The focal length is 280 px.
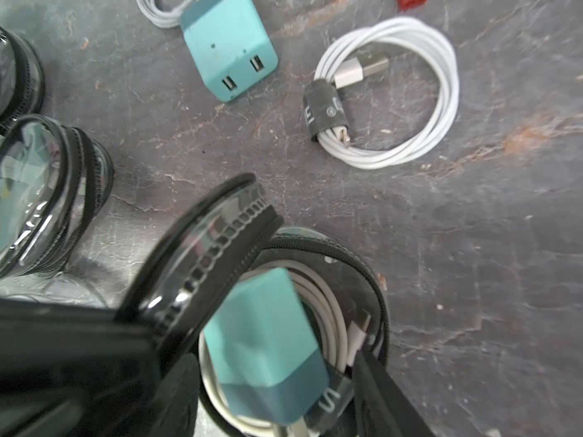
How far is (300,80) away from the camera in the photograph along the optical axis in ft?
0.51

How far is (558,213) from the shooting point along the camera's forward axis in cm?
12.0

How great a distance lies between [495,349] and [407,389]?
38 millimetres

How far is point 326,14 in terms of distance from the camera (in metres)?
0.16

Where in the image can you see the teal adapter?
(259, 317)

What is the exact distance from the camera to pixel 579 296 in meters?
0.12

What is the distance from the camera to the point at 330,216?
143mm

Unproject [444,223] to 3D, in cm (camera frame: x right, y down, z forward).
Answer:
(6.8, 0.2, 13.0)

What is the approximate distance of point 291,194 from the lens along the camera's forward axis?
15.0 cm

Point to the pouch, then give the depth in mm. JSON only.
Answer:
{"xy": [194, 252], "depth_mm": 63}

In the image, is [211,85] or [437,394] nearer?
[437,394]

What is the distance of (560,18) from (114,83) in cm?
25.5

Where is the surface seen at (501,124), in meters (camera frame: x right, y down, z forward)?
(0.092, -0.039, 0.129)

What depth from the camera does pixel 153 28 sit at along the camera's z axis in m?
0.19

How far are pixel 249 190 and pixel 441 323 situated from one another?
0.10m

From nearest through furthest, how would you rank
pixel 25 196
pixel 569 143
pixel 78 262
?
1. pixel 569 143
2. pixel 25 196
3. pixel 78 262

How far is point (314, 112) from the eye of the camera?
0.433 ft

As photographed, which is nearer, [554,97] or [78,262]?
[554,97]

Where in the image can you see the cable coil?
[446, 85]

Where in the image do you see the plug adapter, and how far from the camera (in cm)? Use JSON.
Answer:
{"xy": [229, 49], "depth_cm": 14.1}

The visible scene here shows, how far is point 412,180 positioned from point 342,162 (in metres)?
0.03
